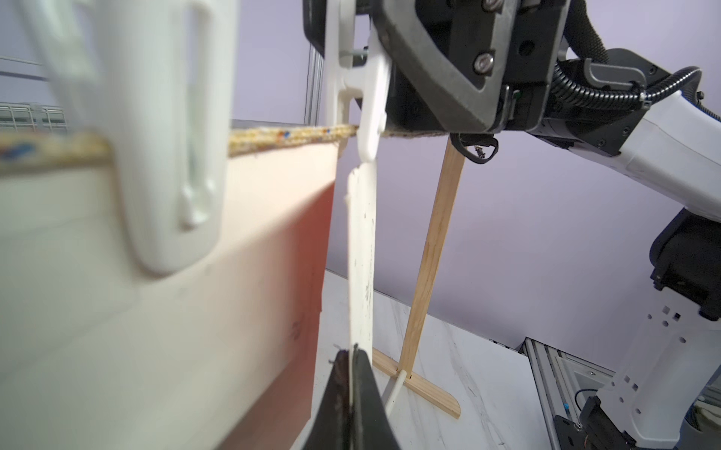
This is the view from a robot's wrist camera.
Report the depth value at the spot at pixel (237, 156). [millimetres] A rough figure will do. Roughly 56 mm.
What depth would a depth sensor at the camera report for the spot at pixel (508, 191) (millimetres)? A rough figure will do. It's about 616 mm away.
Tell me if the spot at pixel (337, 390) is farther away than the spot at pixel (565, 391). No
Compare the depth of the spot at pixel (599, 401) and the spot at pixel (347, 432); which is closer to the camera? That would be the spot at pixel (347, 432).
Please report the distance between the lens and the spot at pixel (146, 405). [millimetres] A rough figure will do. Maybe 56 mm.
Give an estimate of the distance between the spot at pixel (146, 405) and the spot at pixel (508, 191). [millimetres] A rough figure will do. My estimate is 707 mm.
